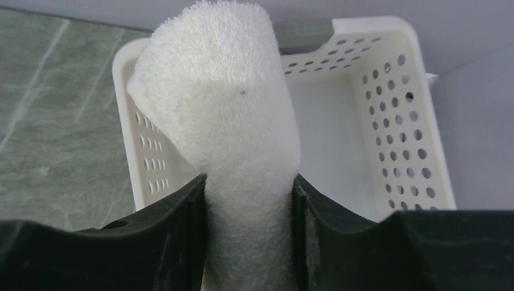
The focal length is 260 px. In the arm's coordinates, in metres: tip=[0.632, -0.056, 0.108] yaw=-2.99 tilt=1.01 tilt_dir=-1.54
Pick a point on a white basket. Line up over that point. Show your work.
White basket: pixel (357, 81)
Spot straight below the gripper: (251, 177)
Error right in the image ≈ 0.116 m
Error up in the image ≈ 0.093 m
Image right, in the arm's axes = (cos(yaw), sin(yaw)) = (cos(-2.99), sin(-2.99)) = (-0.989, -0.151)
Image up, in the arm's axes = (-sin(yaw), cos(yaw)) = (0.151, -0.989)
Move = error right · image right + error up · image up = 0.116 · (-0.989, -0.151) + 0.093 · (0.151, -0.989) = (-0.101, -0.109) m
Goal = tip + move = (0.632, -0.056) + (-0.101, -0.109) = (0.531, -0.165) m
Distance to move = √((-0.101)² + (-0.109)²) = 0.149 m
Lined up before the move (within 0.02 m)? 0.149 ≥ 0.02, so no
